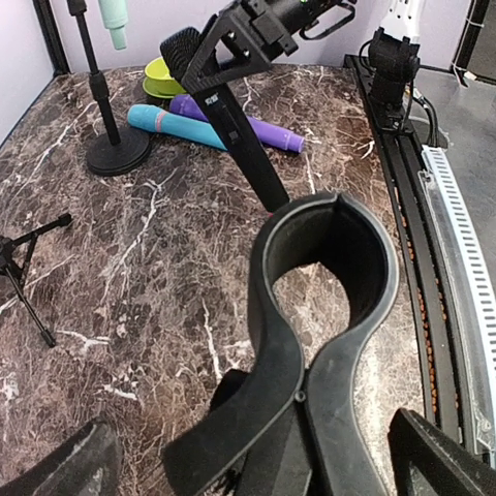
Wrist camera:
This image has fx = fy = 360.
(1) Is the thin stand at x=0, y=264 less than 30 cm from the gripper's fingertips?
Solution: nope
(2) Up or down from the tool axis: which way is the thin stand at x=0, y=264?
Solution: down
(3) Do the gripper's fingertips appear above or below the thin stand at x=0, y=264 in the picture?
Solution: below
